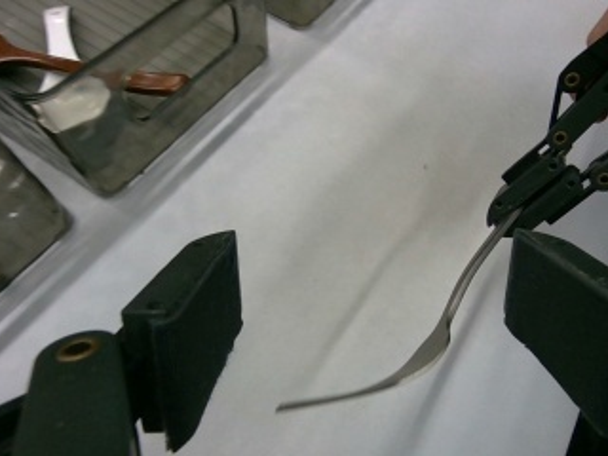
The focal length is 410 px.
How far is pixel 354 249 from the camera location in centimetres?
22.6

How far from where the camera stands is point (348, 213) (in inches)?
9.31

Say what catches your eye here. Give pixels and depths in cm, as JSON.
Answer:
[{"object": "metal fork", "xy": [434, 346], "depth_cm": 20.1}]

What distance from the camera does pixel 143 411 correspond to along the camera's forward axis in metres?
0.072

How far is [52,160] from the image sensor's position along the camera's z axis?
9.28 inches

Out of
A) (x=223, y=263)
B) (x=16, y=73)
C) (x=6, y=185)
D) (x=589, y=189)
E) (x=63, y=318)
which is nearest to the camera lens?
(x=223, y=263)

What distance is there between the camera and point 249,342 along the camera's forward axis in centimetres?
20.3

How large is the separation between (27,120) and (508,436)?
10.23 inches

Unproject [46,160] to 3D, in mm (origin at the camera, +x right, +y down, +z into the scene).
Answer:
(-144, -38, 245)

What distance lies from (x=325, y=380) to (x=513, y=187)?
4.83 inches

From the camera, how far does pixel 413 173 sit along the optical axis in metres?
0.250

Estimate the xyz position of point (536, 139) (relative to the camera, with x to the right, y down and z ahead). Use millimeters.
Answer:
(157, -60, 264)

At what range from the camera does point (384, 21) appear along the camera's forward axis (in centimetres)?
31.5

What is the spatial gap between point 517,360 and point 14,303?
0.249 m

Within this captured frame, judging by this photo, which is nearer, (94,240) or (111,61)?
(111,61)

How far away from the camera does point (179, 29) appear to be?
208mm

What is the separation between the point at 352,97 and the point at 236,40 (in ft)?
0.267

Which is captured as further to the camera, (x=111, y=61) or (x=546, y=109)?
(x=546, y=109)
